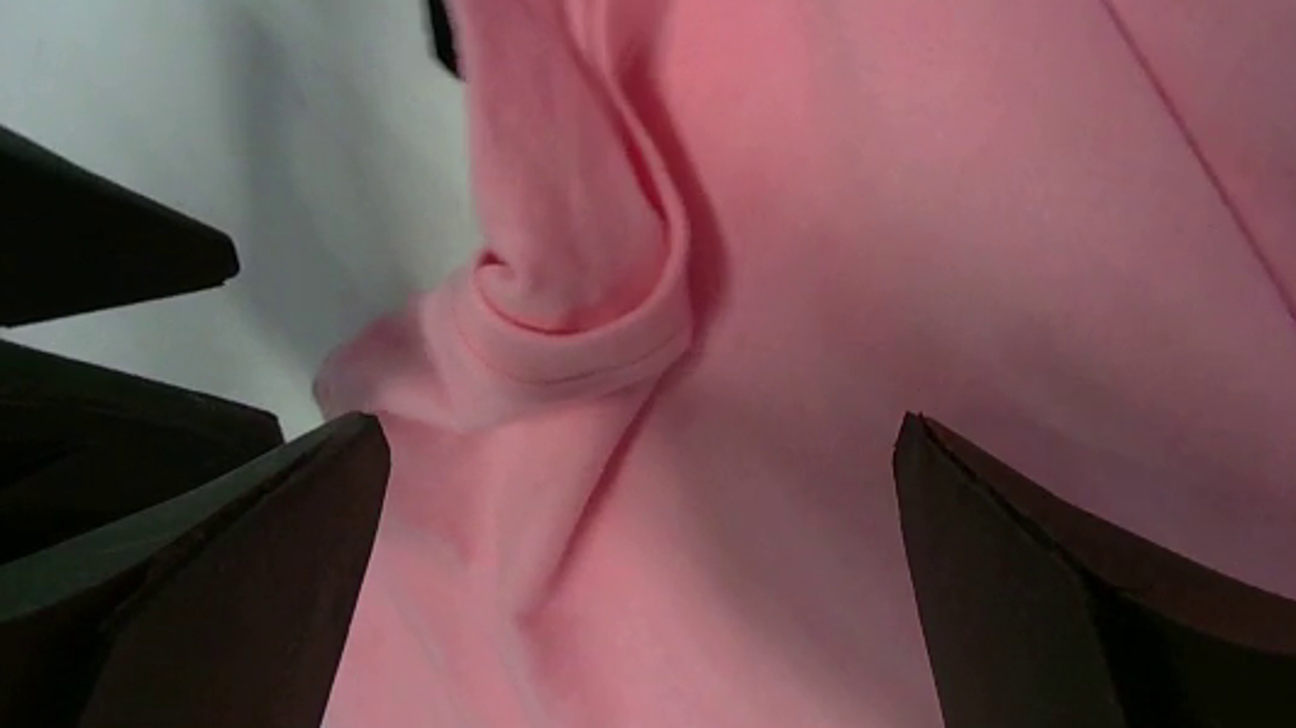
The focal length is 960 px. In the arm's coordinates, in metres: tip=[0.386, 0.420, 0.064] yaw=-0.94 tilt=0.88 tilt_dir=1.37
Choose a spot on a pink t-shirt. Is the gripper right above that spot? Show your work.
Pink t-shirt: at (987, 79)
Where the gripper would land: (788, 369)
Gap right in the picture ~ 0.035 m
Gap up in the picture ~ 0.054 m
Picture right, in the arm's axes = (cos(yaw), sin(yaw)) = (cos(-0.94), sin(-0.94)) = (0.590, -0.808)
Picture up, in the arm's axes = (-sin(yaw), cos(yaw)) = (0.808, 0.590)
Move = gap right * picture right + gap up * picture up = 0.035 * (0.590, -0.808) + 0.054 * (0.808, 0.590) = (0.064, 0.004) m
New position = tip + move = (0.386, 0.420) + (0.064, 0.004) = (0.450, 0.424) m
Distance to move = sqrt(0.064**2 + 0.004**2) = 0.064 m
Lined up (within 0.02 m)? 0.064 >= 0.02, so no
